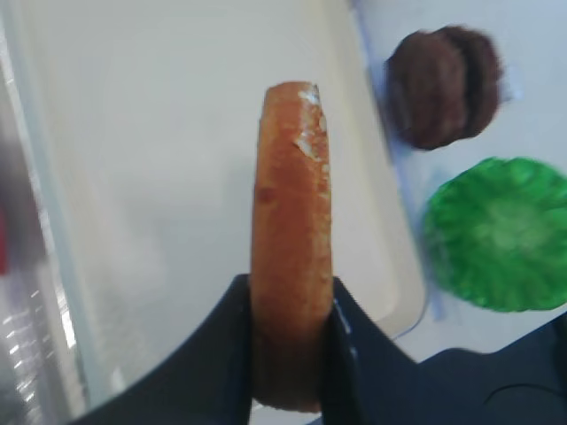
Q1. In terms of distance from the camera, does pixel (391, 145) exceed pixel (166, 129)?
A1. yep

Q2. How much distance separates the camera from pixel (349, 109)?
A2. about 36.4 cm

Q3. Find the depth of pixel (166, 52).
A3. about 32.1 cm

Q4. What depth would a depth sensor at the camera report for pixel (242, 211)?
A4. about 32.5 cm

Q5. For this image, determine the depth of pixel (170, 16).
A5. about 32.5 cm

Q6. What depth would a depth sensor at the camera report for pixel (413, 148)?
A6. about 36.2 cm

